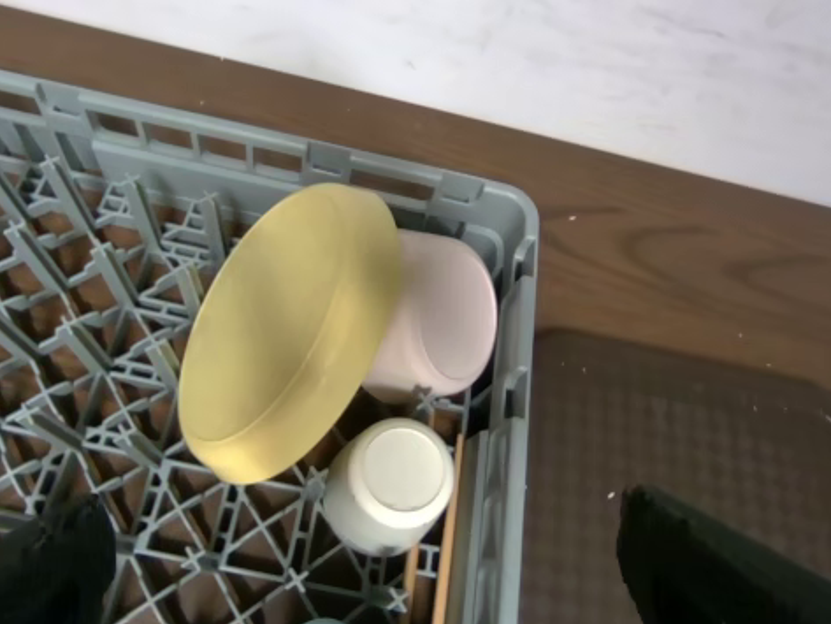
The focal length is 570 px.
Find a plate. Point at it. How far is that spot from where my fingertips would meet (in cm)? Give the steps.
Where the fingertips would meet: at (353, 519), depth ~ 9.5 cm
Plate: at (285, 334), depth ~ 28.5 cm
Ahead = object depth - fingertip depth = 28.5 - 9.5 = 19.0 cm
Right of the fingertips ~ -3.6 cm
Down from the fingertips ~ -2.5 cm
Distance = sqrt(ahead**2 + right**2 + down**2) = sqrt(19.0**2 + (-3.6)**2 + (-2.5)**2) = 19.5 cm
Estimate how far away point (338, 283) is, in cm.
26.8
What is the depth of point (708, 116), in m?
0.50
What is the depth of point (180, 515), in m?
0.36
